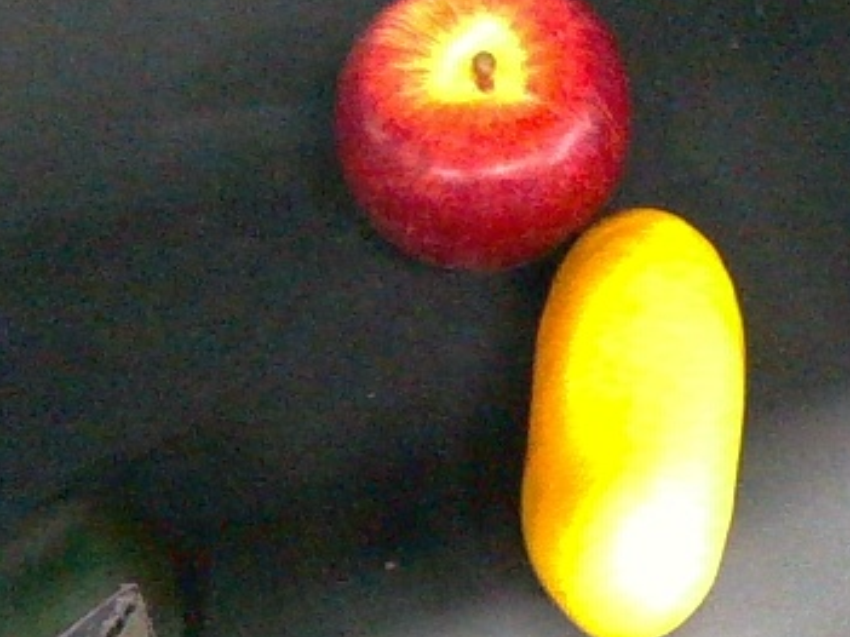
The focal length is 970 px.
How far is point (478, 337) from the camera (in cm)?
28.6
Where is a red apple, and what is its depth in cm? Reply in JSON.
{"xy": [483, 110], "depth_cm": 23.7}
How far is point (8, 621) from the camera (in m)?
0.21
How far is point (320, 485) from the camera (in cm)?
27.2
